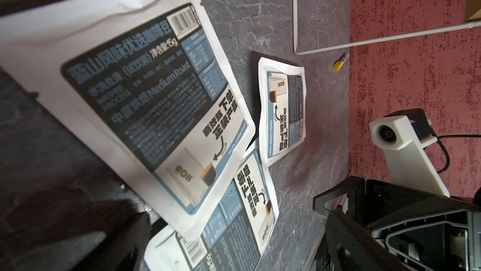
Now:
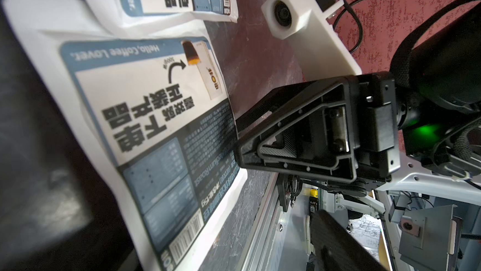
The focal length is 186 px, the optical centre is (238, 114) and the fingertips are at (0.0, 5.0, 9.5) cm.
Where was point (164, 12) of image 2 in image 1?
[277, 153]
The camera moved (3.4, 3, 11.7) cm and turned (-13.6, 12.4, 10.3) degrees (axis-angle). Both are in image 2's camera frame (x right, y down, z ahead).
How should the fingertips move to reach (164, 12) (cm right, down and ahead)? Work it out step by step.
Match in image 1: (277, 153)
Lens distortion: small, but non-square pixels can throw off triangulation
Depth by eye ≈ 8.4 cm
Right of the camera ≈ -3.3 cm
Down from the camera ≈ -4.3 cm
From the fingertips = (right, down, depth) − fingertips = (-3.3, -4.3, 8.4) − (0.0, 5.0, 9.5) = (-3.3, -9.3, -1.1) cm
Would closing now pinch that exact spot? no
